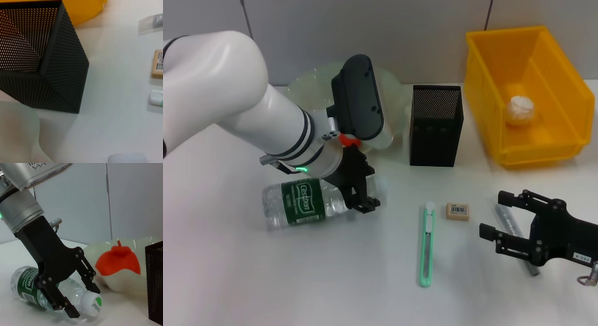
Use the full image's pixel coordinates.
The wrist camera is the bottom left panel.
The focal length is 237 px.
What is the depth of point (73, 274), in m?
0.540
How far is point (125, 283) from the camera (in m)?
0.398
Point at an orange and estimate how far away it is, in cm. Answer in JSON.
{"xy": [117, 260], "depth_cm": 44.1}
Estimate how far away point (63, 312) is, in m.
0.388
